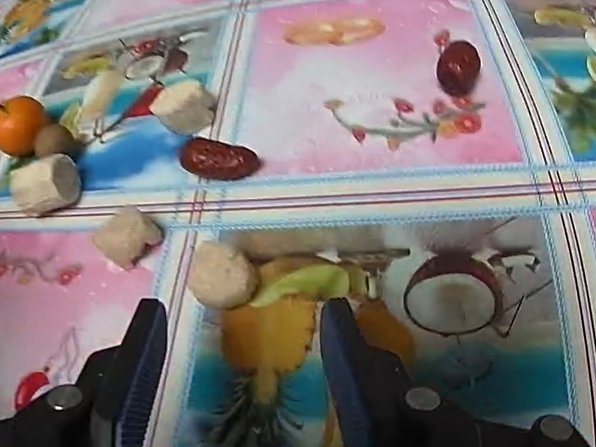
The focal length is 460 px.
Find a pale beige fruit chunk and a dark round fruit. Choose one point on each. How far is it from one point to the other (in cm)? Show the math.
Pale beige fruit chunk: at (126, 235), depth ≈ 17.1 cm
Dark round fruit: at (460, 62), depth ≈ 17.6 cm
Gap across the image ≈ 15.5 cm
Depth gap = 17.6 − 17.1 = 0.5 cm
Straight-line distance = √(gap across the image² + depth gap²) = √(15.5² + 0.5²) = 15.5 cm
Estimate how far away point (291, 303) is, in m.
0.15
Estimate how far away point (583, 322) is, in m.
0.12
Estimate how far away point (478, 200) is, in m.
0.15
